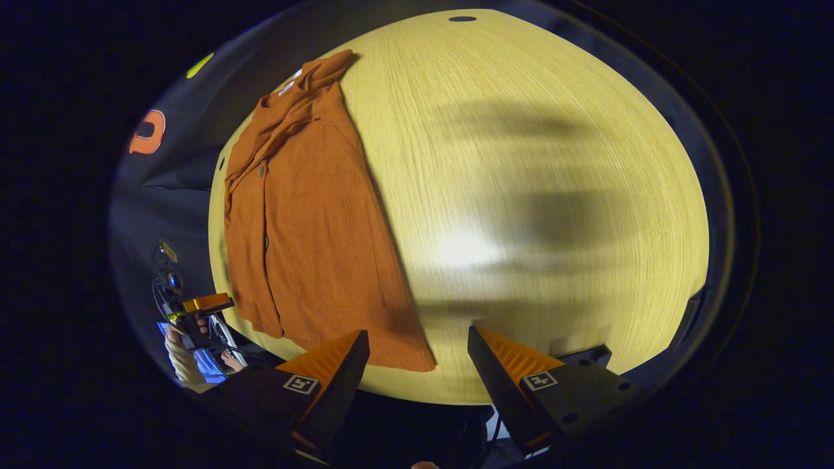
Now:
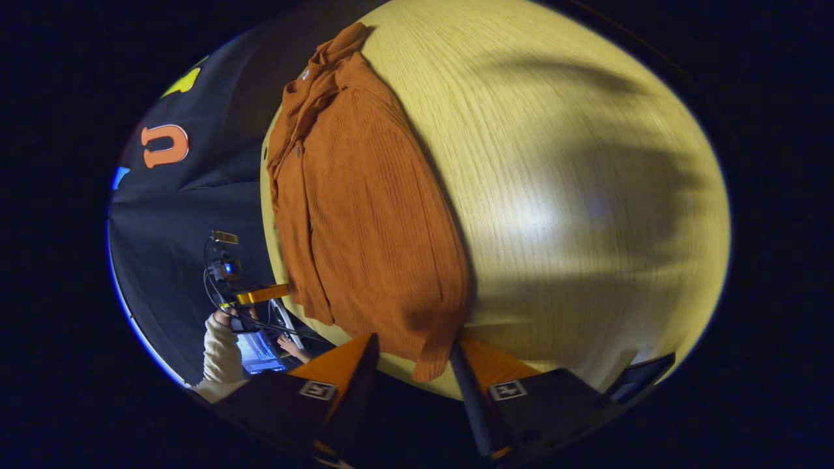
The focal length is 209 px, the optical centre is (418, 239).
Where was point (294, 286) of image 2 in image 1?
[240, 301]
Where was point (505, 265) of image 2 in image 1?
[432, 279]
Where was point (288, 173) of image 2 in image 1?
[247, 190]
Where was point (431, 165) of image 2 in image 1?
[380, 203]
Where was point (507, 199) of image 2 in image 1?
[434, 232]
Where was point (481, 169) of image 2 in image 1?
[417, 210]
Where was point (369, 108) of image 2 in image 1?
[336, 146]
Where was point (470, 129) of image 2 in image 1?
[413, 179]
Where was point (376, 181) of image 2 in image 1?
[334, 211]
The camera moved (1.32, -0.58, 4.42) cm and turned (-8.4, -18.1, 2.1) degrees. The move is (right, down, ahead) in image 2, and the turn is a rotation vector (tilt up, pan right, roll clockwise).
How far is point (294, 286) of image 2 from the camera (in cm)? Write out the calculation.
In image 1: (240, 301)
Lens distortion: too large to triangulate
Depth by eye ≈ 41.5 cm
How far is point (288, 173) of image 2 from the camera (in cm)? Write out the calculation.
In image 1: (247, 190)
Lens distortion: too large to triangulate
Depth by eye ≈ 31.4 cm
